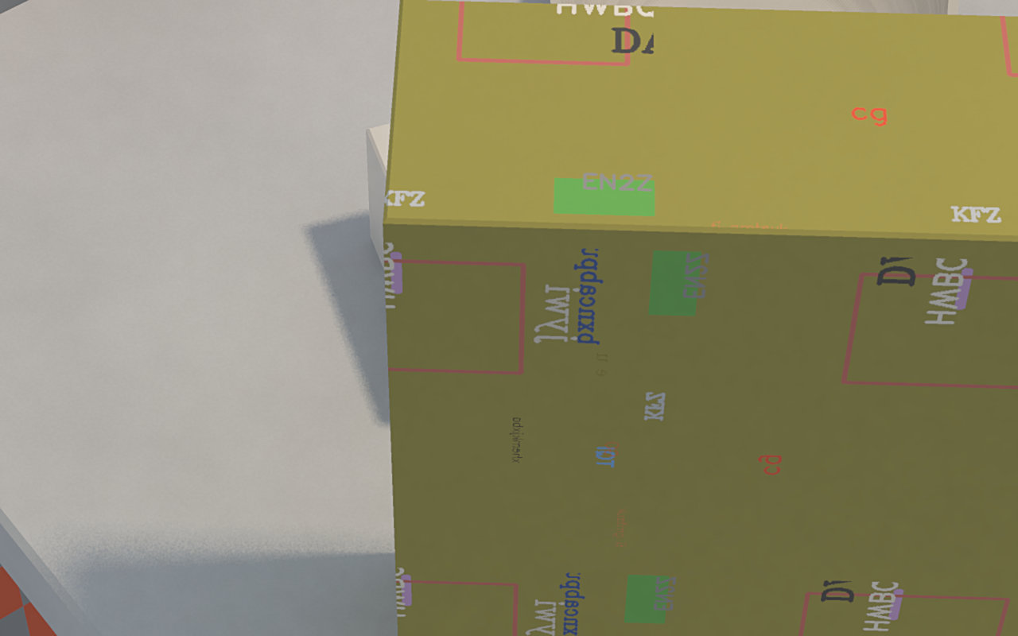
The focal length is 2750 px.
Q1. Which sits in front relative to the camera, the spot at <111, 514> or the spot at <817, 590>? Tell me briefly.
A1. The nearer one is the spot at <817, 590>.

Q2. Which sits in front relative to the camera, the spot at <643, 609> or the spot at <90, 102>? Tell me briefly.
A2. The nearer one is the spot at <643, 609>.

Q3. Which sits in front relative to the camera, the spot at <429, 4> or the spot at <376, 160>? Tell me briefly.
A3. The nearer one is the spot at <429, 4>.

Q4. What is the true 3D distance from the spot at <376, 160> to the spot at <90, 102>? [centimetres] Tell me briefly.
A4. Looks like 11.4 cm.

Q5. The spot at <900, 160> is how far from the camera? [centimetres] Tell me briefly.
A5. 52.6 cm from the camera.

